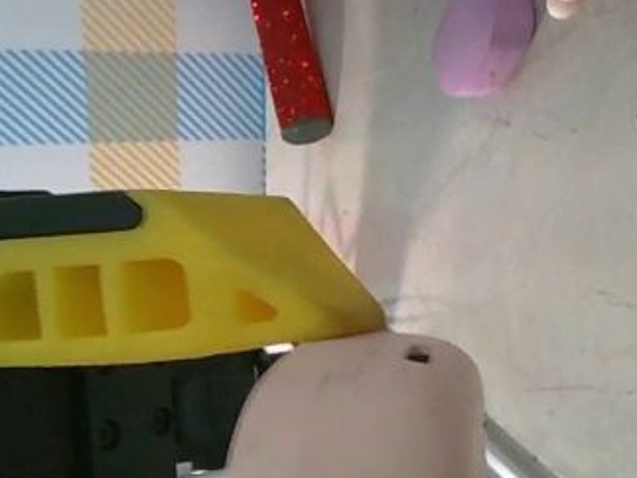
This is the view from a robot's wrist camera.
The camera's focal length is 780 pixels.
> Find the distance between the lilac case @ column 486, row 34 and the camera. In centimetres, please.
The depth is 32.8 cm.
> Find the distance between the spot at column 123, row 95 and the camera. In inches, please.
Its depth is about 30.2 in.
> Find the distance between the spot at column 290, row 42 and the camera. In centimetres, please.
The spot at column 290, row 42 sits about 59.1 cm away.
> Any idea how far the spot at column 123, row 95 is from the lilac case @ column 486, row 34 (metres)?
Around 0.514 m, point to point.
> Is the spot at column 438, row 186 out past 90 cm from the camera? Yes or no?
No
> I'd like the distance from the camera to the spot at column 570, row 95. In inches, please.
It's about 12.4 in away.
